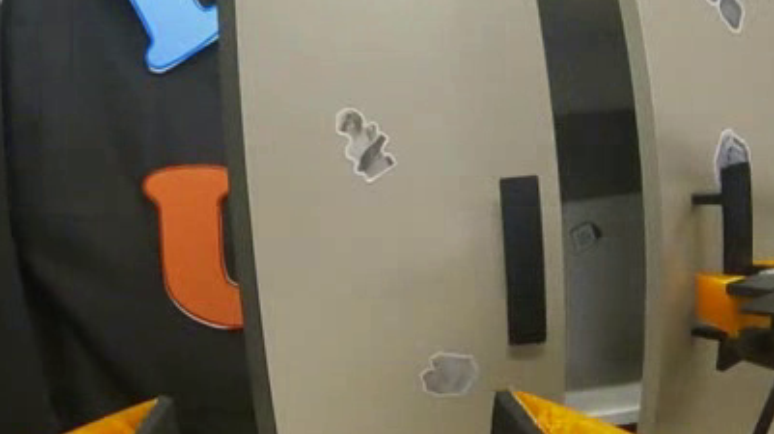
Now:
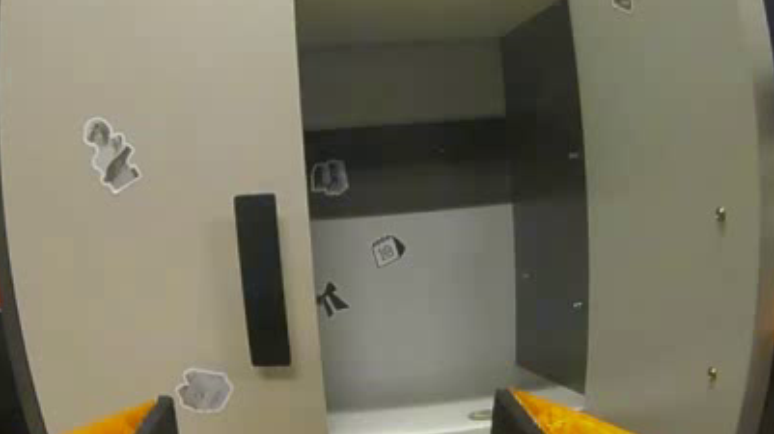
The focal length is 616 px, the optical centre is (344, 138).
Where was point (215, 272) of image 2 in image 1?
[475, 255]
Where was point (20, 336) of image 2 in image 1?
[259, 325]
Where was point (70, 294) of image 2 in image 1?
[320, 285]
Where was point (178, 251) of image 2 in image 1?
[436, 238]
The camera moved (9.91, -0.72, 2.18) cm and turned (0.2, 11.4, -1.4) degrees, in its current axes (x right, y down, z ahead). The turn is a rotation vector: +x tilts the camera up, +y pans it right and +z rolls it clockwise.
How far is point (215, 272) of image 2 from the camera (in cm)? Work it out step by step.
Same point in image 1: (475, 255)
Lens distortion: too large to triangulate
Depth: about 44.6 cm
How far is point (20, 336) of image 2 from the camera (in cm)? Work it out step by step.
Same point in image 1: (259, 325)
Lens distortion: too large to triangulate
Depth: about 43.0 cm
